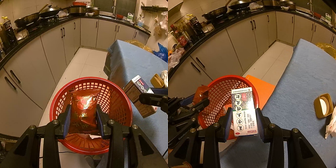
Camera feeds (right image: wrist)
Question: Under 60 cm from the camera, the basket at [219, 95]?
Answer: yes

Question: Depth estimate for the orange stool at [261, 89], please. Tell me briefly.
Answer: Depth: 42.4 cm.

Question: Seen from the camera, which is farther off, the blue table at [309, 77] or the white medicine box at [243, 113]? Tell me briefly.
Answer: The blue table, I'd say.

Question: checking depth order, the spot at [236, 131] or the spot at [176, 98] nearer the camera? Answer in a sentence.
Answer: That would be the spot at [236, 131].

Question: Measure the white medicine box at [243, 113] to the basket at [219, 95], straight line. Tell me briefly.
Answer: Close to 23.5 cm.

Question: does the spot at [268, 151] sit further than 6 cm away from the lens
Answer: yes

